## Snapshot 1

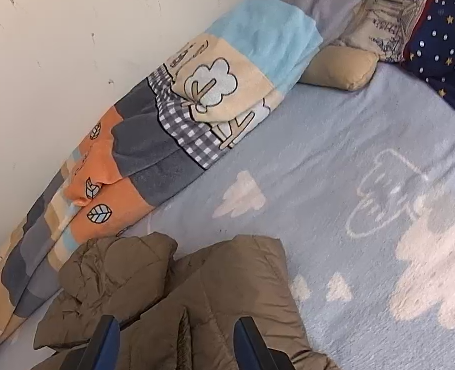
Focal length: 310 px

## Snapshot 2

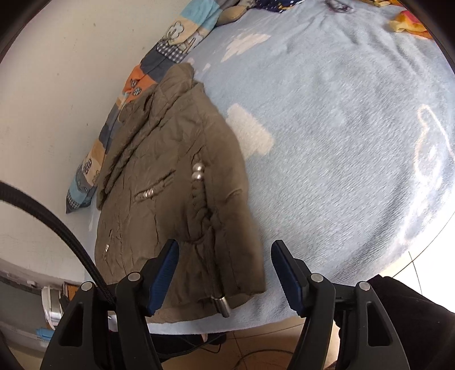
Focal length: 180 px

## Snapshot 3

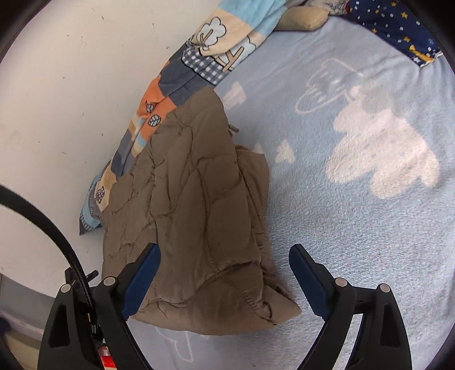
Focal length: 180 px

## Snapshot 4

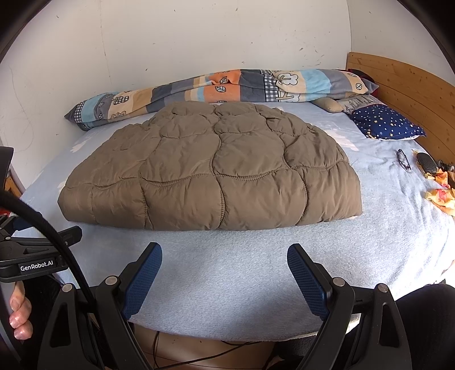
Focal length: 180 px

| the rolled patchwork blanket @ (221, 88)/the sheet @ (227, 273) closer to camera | The sheet. |
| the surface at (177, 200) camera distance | 19 cm. |
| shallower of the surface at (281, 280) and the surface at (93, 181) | The surface at (281, 280). |
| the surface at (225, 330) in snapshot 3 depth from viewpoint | 10 cm. |
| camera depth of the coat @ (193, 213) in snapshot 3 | 14 cm. |
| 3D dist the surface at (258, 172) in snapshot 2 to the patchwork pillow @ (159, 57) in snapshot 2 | 71 cm. |
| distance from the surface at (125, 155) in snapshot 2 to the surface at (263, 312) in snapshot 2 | 43 cm. |
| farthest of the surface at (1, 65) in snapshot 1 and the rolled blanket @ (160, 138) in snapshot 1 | The surface at (1, 65) in snapshot 1. |
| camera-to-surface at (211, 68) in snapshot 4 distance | 95 cm. |
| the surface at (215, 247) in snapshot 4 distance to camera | 22 cm. |
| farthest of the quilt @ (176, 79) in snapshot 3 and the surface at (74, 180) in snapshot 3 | The surface at (74, 180) in snapshot 3. |
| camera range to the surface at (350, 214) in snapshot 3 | 12 cm. |
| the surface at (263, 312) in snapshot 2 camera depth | 15 cm. |
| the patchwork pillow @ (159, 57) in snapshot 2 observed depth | 51 cm. |
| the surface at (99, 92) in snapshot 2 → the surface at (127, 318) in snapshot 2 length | 134 cm. |
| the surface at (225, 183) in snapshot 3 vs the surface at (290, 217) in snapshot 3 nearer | The surface at (225, 183) in snapshot 3. |
